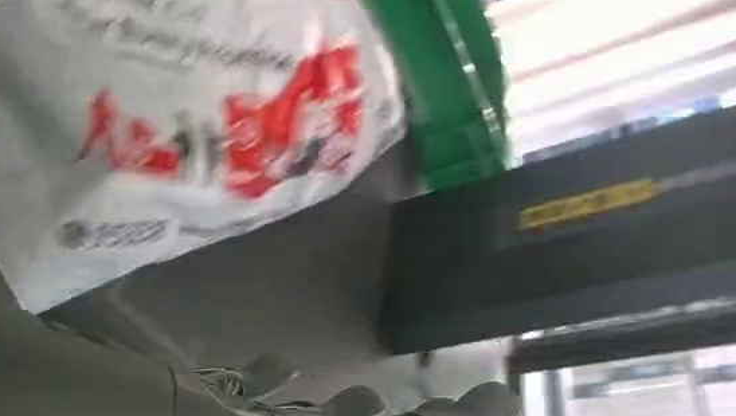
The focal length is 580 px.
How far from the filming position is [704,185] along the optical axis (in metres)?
0.391

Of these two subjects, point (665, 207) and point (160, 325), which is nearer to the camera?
point (160, 325)

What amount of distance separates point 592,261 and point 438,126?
298mm

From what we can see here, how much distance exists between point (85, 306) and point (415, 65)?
45.0 centimetres

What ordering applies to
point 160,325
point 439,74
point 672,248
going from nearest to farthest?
point 160,325, point 672,248, point 439,74

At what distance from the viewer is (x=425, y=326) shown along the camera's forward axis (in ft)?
1.398

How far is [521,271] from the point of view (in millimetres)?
411

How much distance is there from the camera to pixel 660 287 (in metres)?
0.362

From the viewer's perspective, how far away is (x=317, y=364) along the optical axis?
1.192 feet

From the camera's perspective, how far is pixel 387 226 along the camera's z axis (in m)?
0.509

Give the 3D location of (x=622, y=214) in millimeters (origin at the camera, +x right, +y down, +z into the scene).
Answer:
(177, 4, 405)

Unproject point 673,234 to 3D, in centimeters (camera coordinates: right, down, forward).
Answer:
(19.7, 1.7, 37.4)

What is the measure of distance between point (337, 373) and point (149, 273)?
170mm

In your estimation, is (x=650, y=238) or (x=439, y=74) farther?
(x=439, y=74)

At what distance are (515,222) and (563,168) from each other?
63 millimetres

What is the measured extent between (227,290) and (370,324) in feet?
0.529

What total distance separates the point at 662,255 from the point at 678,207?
42 millimetres

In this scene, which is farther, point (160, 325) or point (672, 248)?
point (672, 248)

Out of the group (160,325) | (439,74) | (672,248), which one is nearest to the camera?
(160,325)

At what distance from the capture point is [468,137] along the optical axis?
0.651 m

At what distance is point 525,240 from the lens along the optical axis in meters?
0.430

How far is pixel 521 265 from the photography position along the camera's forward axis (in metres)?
0.415

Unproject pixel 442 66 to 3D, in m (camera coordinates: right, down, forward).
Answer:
(0.076, -0.143, 0.602)
